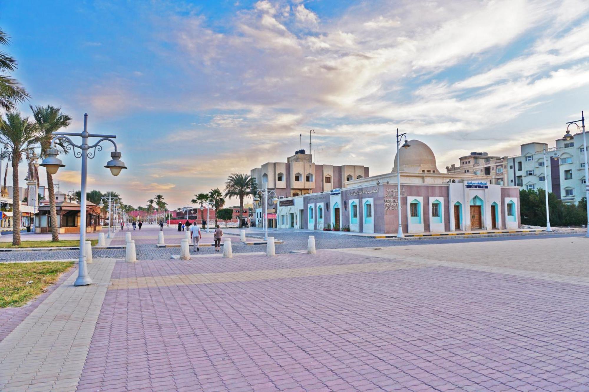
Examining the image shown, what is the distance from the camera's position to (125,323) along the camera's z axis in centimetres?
661

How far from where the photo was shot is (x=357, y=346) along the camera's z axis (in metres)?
5.27

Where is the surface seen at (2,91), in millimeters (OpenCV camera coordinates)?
(-10748, -3838, 14914)

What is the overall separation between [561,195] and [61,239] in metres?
74.2

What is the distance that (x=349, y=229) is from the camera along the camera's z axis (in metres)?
42.5

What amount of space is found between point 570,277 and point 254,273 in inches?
343

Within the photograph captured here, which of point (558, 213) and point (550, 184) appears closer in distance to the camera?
point (558, 213)

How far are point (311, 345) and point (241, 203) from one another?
6408 cm

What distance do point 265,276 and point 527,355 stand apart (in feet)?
25.8

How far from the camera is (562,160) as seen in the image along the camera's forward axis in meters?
69.2

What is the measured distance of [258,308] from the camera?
7520mm

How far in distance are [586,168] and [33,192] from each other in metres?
79.6

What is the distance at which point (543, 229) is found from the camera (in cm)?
4266

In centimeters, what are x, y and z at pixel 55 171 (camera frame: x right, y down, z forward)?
(-621, -63, 1052)

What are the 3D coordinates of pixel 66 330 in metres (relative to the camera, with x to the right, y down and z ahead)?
(-3.50, 2.06, 6.21)

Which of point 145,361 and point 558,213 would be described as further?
point 558,213

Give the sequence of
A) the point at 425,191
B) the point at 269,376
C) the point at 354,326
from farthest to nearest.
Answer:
the point at 425,191 → the point at 354,326 → the point at 269,376

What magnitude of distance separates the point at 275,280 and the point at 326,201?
37.9 metres

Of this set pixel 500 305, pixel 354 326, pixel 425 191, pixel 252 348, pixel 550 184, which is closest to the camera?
pixel 252 348

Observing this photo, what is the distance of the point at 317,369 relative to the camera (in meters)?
4.49

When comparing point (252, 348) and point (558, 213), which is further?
point (558, 213)

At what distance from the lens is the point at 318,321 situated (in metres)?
6.57

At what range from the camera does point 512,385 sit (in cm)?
397
